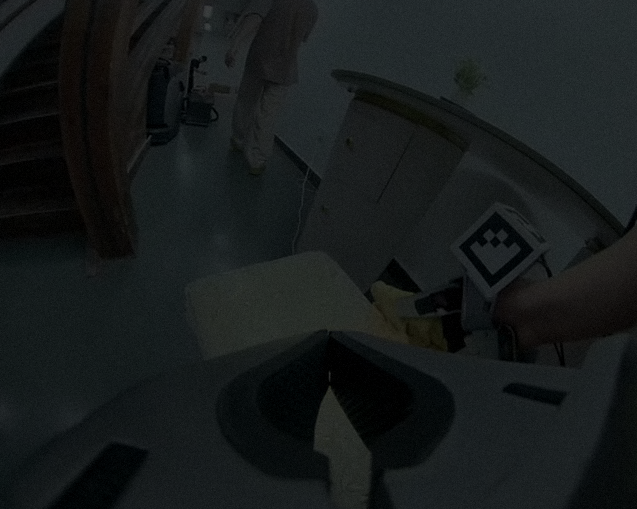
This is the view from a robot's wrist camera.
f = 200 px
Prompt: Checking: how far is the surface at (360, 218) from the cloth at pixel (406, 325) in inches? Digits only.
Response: 14.7

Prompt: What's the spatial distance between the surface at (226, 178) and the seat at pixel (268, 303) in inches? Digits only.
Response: 52.1

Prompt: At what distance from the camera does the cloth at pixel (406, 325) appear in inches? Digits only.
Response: 10.0

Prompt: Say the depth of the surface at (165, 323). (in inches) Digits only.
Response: 20.9

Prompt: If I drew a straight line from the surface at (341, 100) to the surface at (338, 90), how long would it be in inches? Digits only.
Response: 4.5

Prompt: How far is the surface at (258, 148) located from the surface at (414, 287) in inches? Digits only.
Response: 56.4

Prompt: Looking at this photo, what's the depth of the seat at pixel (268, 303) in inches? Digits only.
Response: 9.9

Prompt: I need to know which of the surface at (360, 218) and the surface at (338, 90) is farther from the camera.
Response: surface at (338, 90)

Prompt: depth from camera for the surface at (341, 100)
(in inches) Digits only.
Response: 48.5

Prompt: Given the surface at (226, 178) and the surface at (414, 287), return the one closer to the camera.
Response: surface at (414, 287)

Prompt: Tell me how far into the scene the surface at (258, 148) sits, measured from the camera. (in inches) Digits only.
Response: 52.8

